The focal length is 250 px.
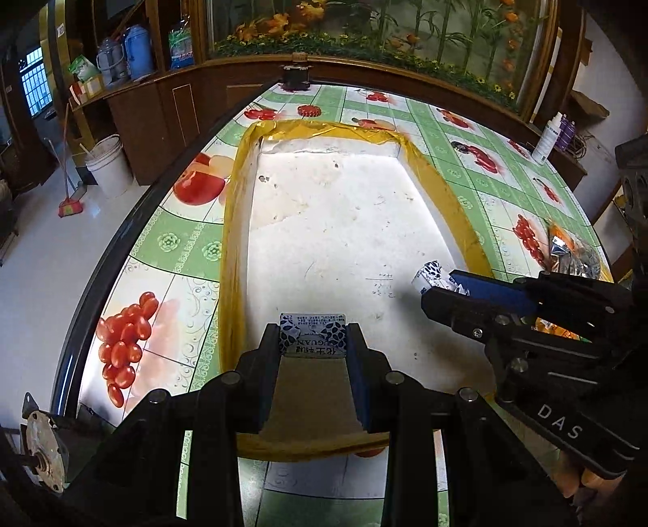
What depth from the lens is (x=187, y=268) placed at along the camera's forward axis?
18.5 cm

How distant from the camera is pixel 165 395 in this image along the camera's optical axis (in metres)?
0.064

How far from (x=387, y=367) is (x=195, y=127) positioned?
151.5 cm

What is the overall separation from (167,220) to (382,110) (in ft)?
1.418

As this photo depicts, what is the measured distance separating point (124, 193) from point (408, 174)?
1.847m

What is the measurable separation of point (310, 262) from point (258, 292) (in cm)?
4.6

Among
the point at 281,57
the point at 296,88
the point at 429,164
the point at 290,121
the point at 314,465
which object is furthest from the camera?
the point at 281,57

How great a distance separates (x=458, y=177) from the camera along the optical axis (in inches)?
11.34

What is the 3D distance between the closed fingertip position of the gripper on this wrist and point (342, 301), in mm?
52

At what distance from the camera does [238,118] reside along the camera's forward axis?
0.321 meters

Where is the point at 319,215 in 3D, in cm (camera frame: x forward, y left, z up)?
(22.1, -0.7, 4.5)

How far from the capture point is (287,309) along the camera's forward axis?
6.68 inches

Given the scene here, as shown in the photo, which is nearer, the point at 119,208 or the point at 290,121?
the point at 290,121

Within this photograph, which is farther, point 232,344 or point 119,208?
point 119,208

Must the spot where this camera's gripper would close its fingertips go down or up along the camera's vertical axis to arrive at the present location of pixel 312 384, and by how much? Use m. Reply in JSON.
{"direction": "down", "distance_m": 0.038}

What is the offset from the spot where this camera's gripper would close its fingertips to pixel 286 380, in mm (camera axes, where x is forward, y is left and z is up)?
(12, 15, -36)

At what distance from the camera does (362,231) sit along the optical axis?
214 mm

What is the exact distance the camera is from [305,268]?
0.189 m

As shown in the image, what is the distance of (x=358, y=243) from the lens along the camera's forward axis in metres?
0.206

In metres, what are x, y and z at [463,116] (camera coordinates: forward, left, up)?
(0.463, -0.387, 0.378)

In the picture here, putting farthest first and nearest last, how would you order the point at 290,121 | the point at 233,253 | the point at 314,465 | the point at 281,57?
the point at 281,57
the point at 290,121
the point at 233,253
the point at 314,465

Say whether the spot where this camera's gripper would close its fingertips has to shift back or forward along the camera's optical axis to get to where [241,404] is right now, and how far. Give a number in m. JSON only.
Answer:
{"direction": "back", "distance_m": 0.062}

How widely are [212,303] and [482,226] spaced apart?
285 millimetres

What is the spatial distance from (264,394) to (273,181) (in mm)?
213

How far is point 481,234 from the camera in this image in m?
0.228

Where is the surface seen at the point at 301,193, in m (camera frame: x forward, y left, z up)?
(0.235, 0.009, 0.070)

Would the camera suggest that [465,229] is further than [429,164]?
No
